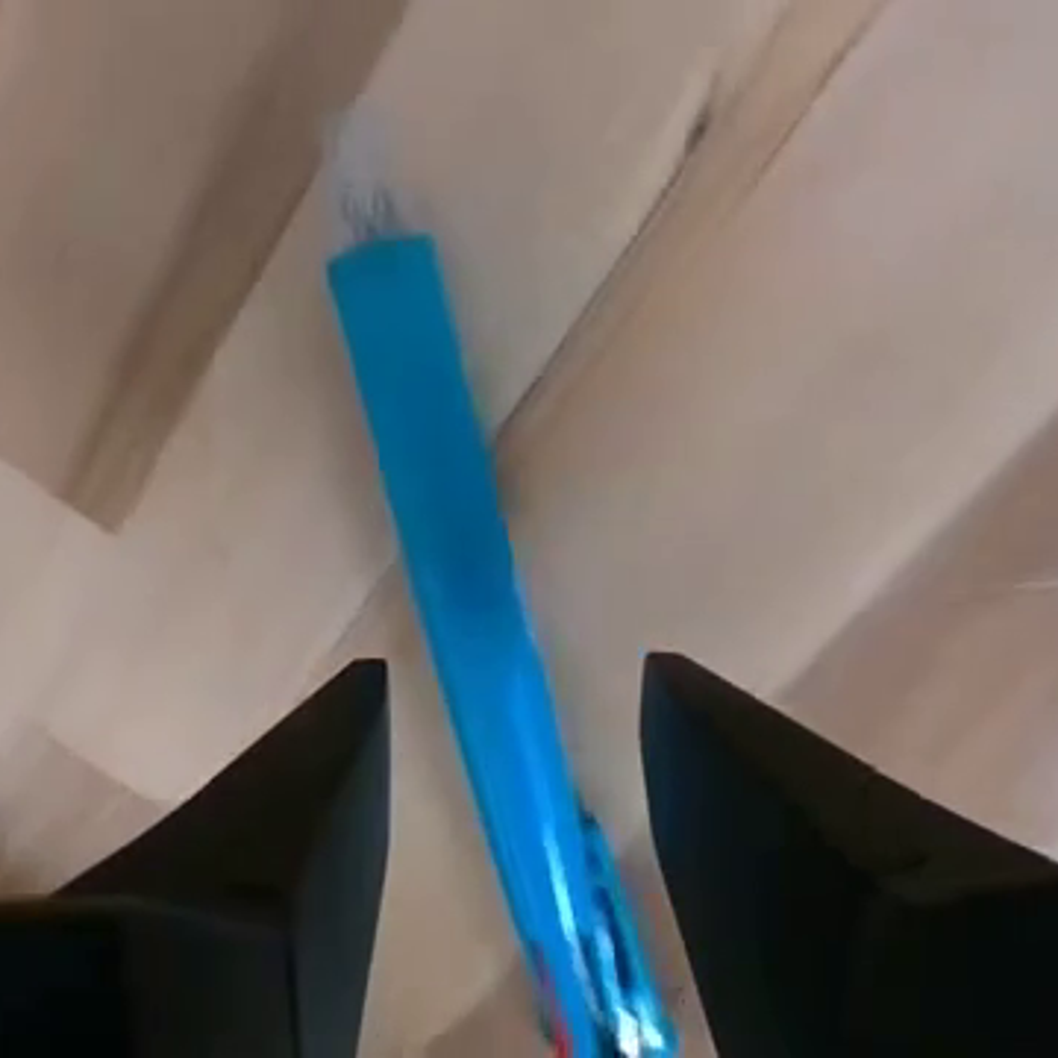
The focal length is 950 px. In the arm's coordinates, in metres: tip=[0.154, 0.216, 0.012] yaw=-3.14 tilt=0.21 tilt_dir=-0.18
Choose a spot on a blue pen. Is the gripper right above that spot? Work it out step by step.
Blue pen: at (462, 601)
Where the gripper would land: (529, 644)
Error right in the image ≈ -0.008 m
Error up in the image ≈ 0.006 m
Image right, in the arm's axes = (cos(yaw), sin(yaw)) = (cos(-3.14), sin(-3.14)) = (-1.000, -0.002)
Image up, in the arm's axes = (-sin(yaw), cos(yaw)) = (0.002, -1.000)
Move = error right × image right + error up × image up = -0.008 × (-1.000, -0.002) + 0.006 × (0.002, -1.000) = (0.008, -0.006) m
Target = tip + move = (0.154, 0.216) + (0.008, -0.006) = (0.162, 0.210) m
Distance to move = √(0.008² + (-0.006)²) = 0.010 m
Lined up (within 0.02 m)? 0.010 < 0.02, so yes
